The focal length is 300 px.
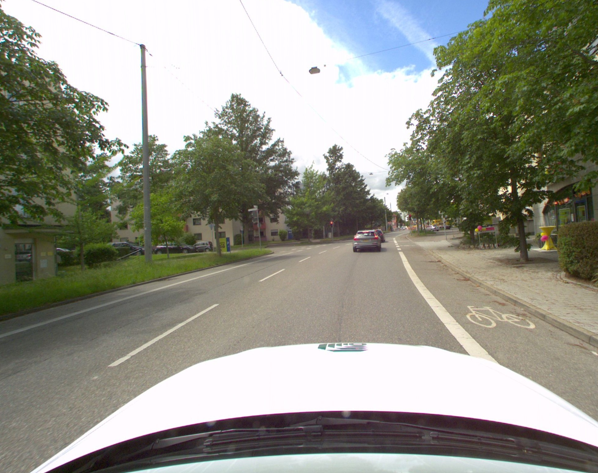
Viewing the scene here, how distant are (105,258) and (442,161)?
92.1 ft

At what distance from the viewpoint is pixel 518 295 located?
5.74 m

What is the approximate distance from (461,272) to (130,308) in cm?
958

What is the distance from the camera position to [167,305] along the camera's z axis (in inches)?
289

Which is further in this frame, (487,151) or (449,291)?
(487,151)

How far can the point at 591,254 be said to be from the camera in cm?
695

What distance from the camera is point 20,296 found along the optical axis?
9616 millimetres

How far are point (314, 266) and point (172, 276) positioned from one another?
20.5 feet

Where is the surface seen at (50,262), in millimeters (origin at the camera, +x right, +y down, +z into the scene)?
(-14927, 1567, 20535)

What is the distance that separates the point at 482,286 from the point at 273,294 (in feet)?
17.6

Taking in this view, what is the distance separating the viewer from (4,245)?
18.1 metres

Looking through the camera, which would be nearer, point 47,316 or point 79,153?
point 47,316

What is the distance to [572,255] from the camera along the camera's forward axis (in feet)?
23.3

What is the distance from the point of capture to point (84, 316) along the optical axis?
727 cm

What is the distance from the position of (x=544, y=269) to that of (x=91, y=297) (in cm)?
1402

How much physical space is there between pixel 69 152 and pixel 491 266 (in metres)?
13.8

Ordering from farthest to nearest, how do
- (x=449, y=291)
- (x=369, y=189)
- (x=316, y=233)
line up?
(x=369, y=189) → (x=316, y=233) → (x=449, y=291)

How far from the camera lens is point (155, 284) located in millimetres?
11852

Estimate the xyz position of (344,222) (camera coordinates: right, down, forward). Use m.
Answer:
(9.54, -2.86, 58.99)

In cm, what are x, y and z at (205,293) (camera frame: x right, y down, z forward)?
(-243, 150, 847)

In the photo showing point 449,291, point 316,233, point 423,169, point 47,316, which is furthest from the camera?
point 316,233

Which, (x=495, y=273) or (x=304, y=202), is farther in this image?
(x=304, y=202)

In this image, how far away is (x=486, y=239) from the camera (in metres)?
17.5
